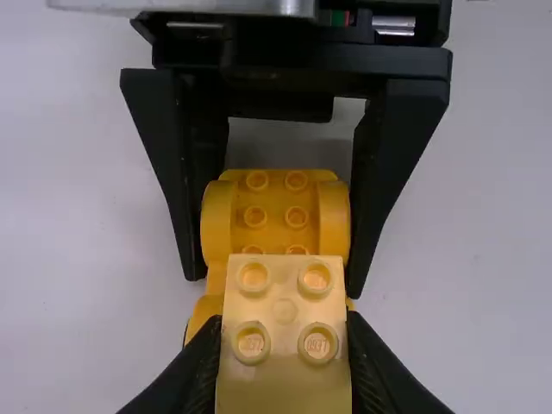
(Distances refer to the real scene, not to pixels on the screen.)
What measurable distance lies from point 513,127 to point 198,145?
0.17 m

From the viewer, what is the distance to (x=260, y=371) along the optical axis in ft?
0.26

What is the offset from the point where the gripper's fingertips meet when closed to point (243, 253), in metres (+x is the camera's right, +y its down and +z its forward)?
(-0.015, -0.018, 0.032)

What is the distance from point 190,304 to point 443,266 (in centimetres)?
11.1

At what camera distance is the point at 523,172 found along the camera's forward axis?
0.554 ft

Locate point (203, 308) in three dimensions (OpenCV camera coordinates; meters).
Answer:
(-0.027, 0.034, 0.115)

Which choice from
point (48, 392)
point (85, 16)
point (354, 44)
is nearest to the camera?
point (354, 44)

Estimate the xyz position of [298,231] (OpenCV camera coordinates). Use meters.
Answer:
(0.006, 0.008, 0.129)

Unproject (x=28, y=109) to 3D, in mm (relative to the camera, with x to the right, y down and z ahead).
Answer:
(-143, -56, 186)

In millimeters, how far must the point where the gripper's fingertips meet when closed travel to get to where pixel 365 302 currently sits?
58

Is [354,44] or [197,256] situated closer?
[354,44]

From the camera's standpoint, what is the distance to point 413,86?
0.10 m

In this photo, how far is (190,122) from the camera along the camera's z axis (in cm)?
11.8

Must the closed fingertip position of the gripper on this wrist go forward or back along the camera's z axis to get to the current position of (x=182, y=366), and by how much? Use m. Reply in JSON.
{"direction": "back", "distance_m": 0.030}

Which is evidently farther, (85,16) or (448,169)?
(85,16)

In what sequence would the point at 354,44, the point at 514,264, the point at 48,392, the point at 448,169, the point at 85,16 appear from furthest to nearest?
the point at 85,16
the point at 448,169
the point at 514,264
the point at 48,392
the point at 354,44

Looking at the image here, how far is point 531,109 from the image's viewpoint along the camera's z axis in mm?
186

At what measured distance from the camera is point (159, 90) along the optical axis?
106 mm

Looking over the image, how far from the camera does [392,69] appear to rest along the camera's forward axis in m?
0.10

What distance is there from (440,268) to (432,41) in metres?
0.09

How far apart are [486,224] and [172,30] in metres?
0.15

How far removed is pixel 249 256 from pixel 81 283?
96 mm

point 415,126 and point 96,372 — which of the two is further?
point 96,372

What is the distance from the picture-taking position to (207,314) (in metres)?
0.11

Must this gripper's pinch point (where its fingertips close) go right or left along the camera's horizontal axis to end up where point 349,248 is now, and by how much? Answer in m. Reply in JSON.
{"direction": "right", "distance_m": 0.024}

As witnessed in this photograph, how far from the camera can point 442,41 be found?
0.339ft

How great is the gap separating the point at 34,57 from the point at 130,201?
126mm
